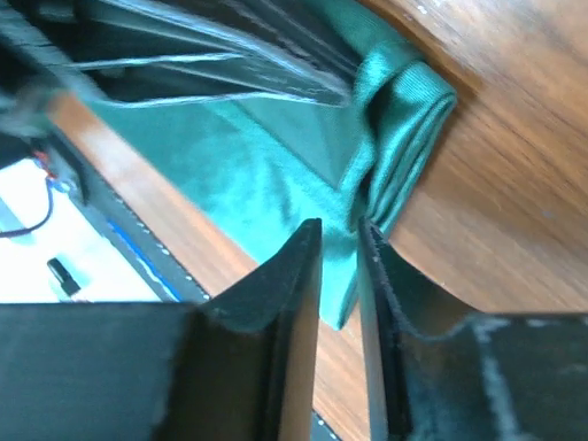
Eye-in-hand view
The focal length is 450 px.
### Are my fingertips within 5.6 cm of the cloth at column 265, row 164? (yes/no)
no

